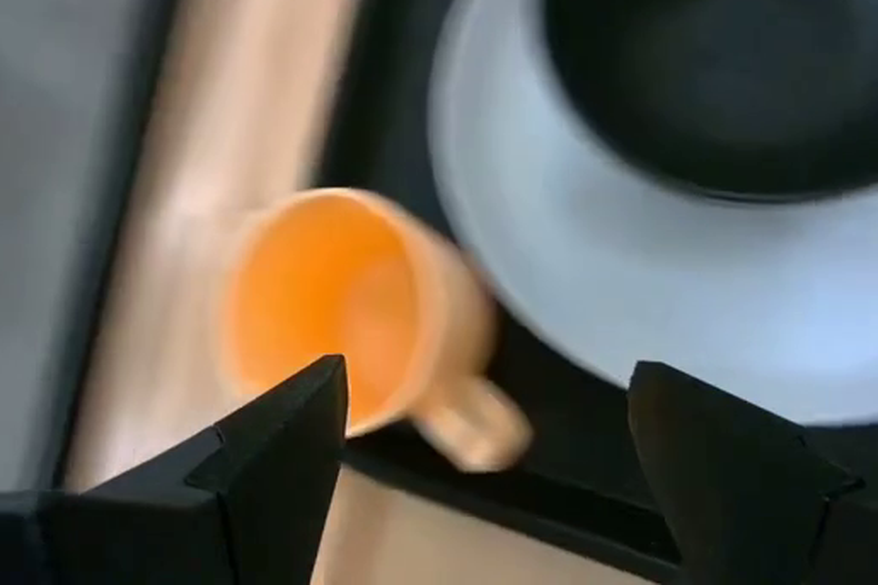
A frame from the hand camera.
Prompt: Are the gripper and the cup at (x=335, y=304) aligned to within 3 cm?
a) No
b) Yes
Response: a

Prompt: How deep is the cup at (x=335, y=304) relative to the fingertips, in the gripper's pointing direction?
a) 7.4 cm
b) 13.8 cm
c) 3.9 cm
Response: b

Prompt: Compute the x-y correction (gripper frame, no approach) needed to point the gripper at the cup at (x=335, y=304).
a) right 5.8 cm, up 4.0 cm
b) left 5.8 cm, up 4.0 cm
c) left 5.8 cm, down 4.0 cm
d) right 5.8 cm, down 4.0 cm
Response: c

